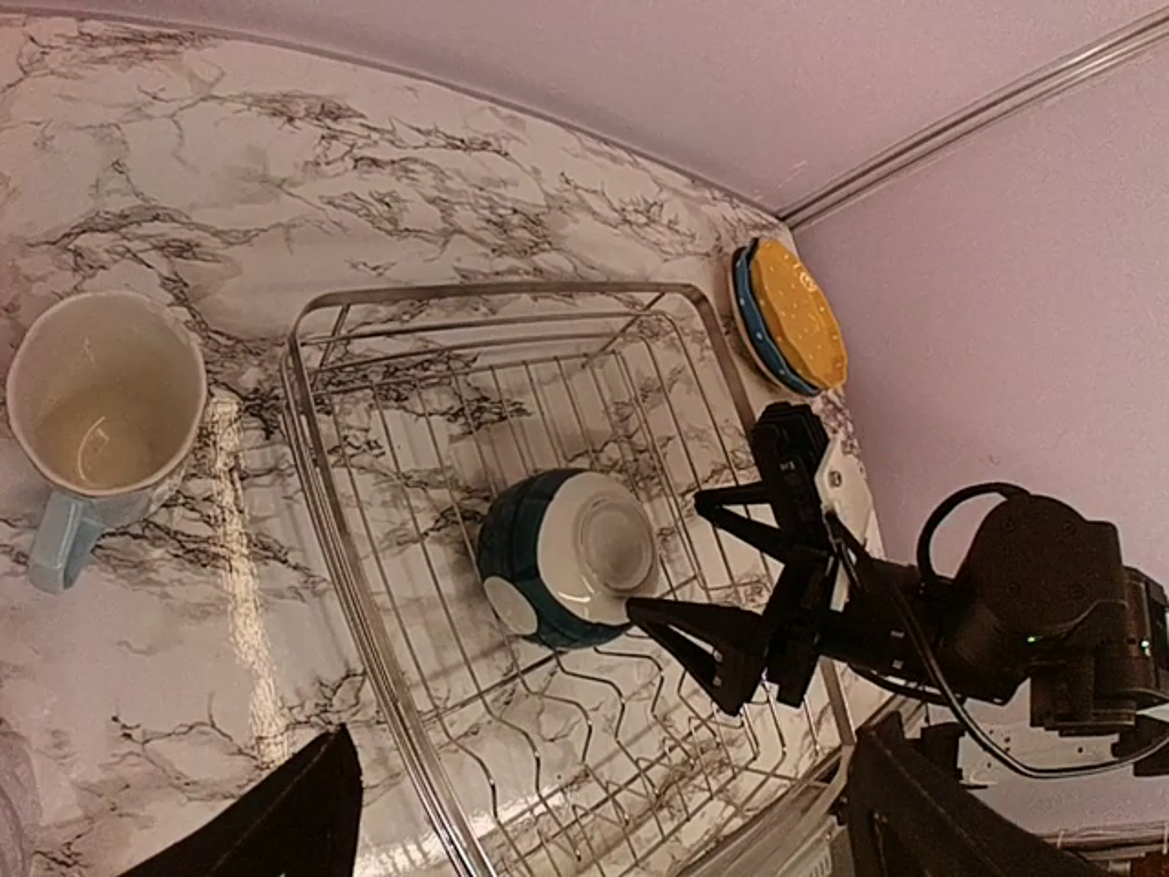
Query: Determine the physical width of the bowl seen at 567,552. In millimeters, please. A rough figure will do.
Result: 105
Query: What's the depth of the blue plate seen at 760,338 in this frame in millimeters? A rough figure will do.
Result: 631
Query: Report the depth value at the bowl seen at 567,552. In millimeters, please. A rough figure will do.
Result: 330
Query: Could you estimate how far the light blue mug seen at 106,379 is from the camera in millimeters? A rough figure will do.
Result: 222
